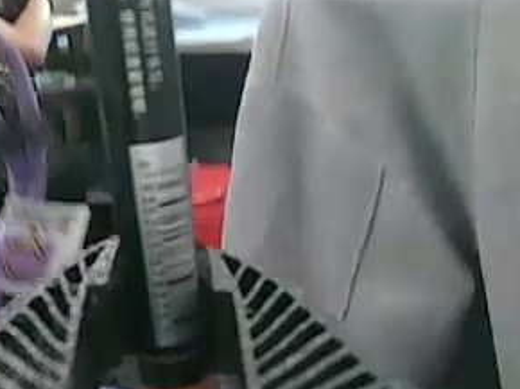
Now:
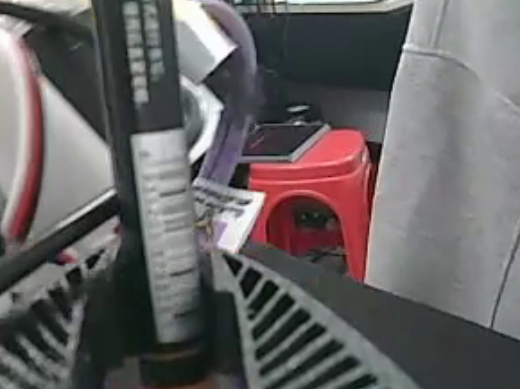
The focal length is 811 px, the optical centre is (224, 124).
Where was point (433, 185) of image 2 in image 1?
[278, 217]
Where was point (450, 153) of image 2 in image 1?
[295, 185]
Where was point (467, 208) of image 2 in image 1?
[311, 239]
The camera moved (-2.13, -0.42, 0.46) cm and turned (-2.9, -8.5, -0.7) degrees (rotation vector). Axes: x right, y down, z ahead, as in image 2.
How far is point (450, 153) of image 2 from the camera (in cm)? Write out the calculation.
Same point in image 1: (295, 185)
Lens distortion: small
Without the rotation = (295, 185) rotated by (2.9, 8.5, 0.7) degrees = (418, 146)
Disparity in x = 418 - 450 = -32 px
Pixels from centre = 418 - 224 = 194 px
Depth = (focal length × move right - pixels from centre × move ahead) / disparity = (811 × (-2.13) - 194 × 0.46) / (-32) = (-1727.43 - 89.24) / (-32) = -1816.67 / (-32) = 56.8 cm
